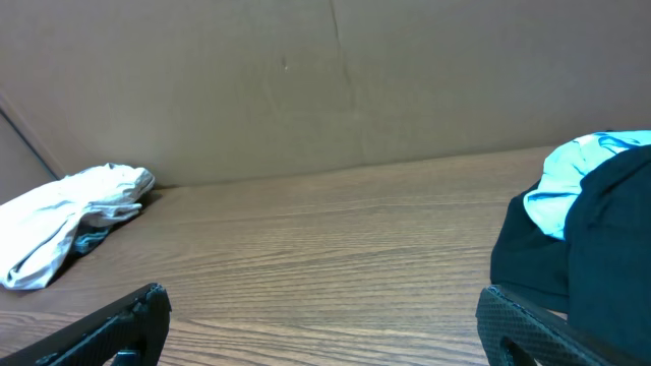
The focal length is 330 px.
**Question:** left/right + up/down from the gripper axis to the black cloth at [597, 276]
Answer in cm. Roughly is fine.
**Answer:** right 23 / down 11

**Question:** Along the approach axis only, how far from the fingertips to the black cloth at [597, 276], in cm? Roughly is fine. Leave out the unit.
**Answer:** 15

